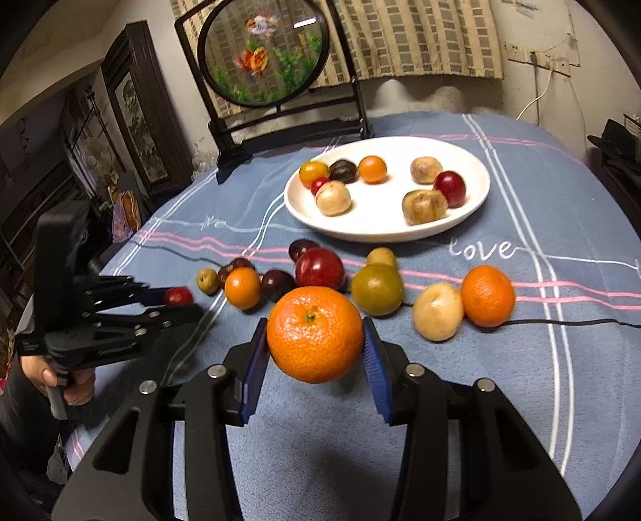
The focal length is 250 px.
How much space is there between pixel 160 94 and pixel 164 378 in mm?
1667

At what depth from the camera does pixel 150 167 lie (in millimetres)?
1425

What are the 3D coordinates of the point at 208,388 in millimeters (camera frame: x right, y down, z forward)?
(-34, 40, 65)

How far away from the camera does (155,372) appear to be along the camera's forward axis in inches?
7.47

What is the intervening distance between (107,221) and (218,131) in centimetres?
229.2

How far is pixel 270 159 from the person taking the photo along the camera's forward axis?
1.676ft

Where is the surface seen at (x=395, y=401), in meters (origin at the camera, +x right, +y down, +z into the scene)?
(0.025, 0.044, 0.066)

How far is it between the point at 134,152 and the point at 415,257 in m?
2.055

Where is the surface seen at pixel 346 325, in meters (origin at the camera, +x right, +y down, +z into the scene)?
(0.012, 0.027, 0.101)

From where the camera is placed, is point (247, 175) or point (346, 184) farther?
point (247, 175)

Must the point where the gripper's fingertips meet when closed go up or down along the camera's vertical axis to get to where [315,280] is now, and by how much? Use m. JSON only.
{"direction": "up", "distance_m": 0.022}

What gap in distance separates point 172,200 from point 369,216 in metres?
0.486

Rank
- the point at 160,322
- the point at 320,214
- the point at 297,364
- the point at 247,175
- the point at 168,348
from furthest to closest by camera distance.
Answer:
the point at 247,175 > the point at 320,214 > the point at 168,348 > the point at 160,322 > the point at 297,364

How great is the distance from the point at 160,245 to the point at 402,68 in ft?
3.197

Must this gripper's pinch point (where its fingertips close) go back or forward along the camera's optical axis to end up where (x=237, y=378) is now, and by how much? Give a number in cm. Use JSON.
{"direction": "back", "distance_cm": 5.6}

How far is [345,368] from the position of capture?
0.099 metres

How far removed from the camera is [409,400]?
0.065 m

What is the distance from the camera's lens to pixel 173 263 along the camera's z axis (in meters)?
0.322

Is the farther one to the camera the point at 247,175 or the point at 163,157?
the point at 163,157

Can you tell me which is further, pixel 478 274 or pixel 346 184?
pixel 346 184

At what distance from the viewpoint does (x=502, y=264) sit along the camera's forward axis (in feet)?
0.544

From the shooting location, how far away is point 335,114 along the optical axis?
1012 millimetres

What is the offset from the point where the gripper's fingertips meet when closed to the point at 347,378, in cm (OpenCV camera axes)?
(1.9, 4.2, 2.4)

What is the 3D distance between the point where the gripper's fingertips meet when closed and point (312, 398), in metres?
0.059

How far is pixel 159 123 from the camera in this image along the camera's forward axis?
3.773ft

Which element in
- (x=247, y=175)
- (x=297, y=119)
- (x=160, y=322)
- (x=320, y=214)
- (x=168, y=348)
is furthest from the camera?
(x=297, y=119)

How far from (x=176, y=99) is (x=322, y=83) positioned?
108.3 cm
